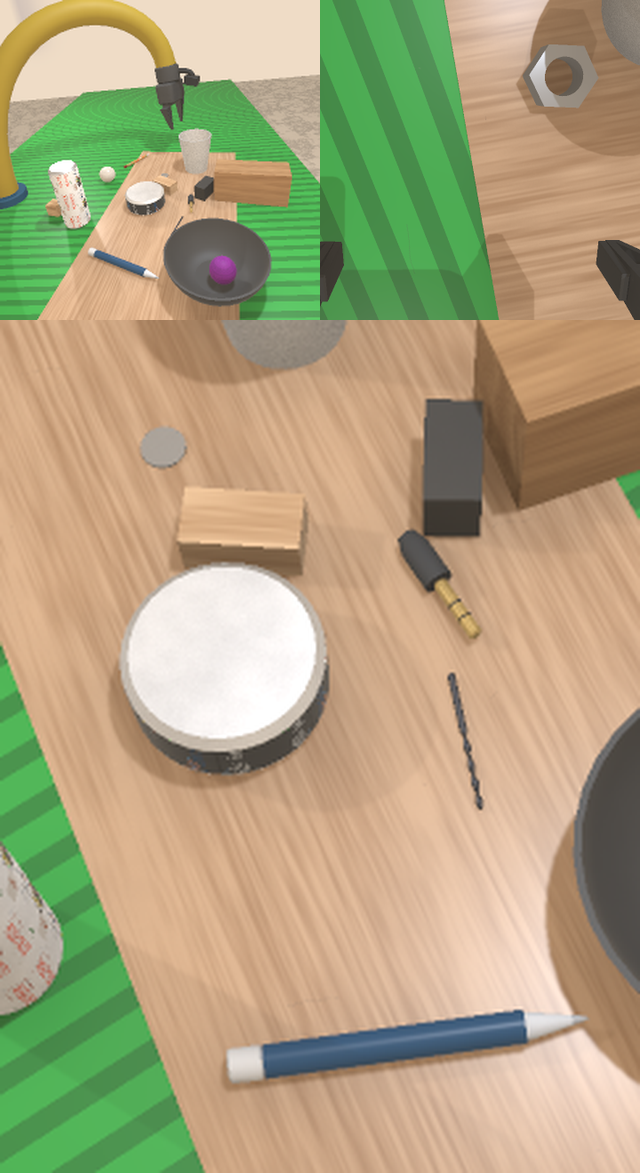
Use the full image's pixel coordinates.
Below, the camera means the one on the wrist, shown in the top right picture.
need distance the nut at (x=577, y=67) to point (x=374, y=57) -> 8.9 centimeters.
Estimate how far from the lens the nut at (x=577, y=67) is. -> 18.5 centimeters.
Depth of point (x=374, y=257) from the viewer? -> 19.9 centimeters.
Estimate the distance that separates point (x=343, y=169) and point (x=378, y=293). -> 6.4 centimeters.
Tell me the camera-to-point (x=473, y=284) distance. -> 20.7 centimeters.
